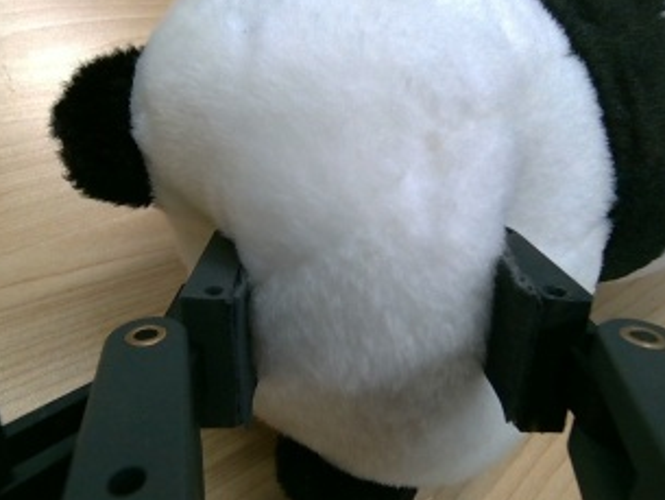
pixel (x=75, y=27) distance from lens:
9 inches
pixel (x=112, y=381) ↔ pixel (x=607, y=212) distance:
4 inches
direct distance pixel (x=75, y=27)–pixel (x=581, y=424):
10 inches
